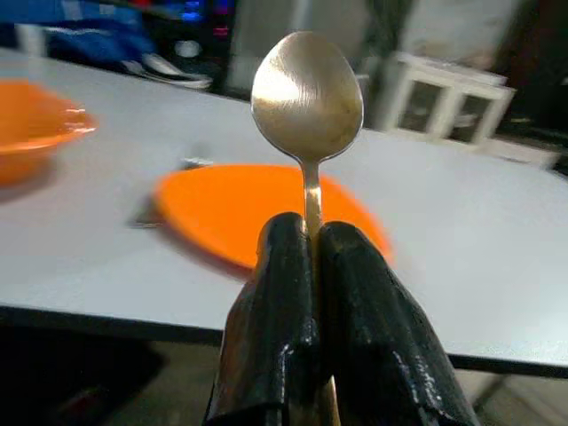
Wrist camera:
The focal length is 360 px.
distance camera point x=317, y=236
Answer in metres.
Approximately 0.095 metres.
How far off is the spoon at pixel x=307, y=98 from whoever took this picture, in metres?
Approximately 0.129 metres.
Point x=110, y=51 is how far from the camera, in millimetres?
Approximately 846 millimetres.
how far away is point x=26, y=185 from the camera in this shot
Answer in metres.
Approximately 0.302 metres.
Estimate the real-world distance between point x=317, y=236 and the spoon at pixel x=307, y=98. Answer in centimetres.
Approximately 5.8 centimetres.
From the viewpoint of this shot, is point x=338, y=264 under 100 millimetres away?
Yes.
